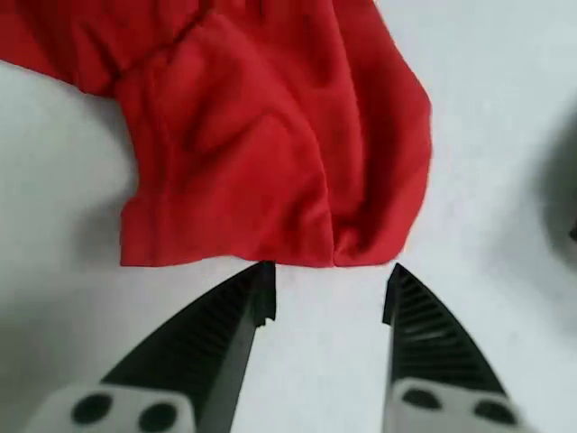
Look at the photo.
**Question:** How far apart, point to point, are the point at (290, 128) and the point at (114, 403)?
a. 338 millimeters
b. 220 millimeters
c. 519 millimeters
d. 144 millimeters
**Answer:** d

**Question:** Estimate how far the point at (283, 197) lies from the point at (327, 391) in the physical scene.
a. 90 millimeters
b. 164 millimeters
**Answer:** a

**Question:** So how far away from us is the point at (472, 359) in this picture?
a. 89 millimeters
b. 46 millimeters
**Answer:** a

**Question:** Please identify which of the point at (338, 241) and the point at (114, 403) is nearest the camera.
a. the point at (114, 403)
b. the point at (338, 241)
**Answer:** a

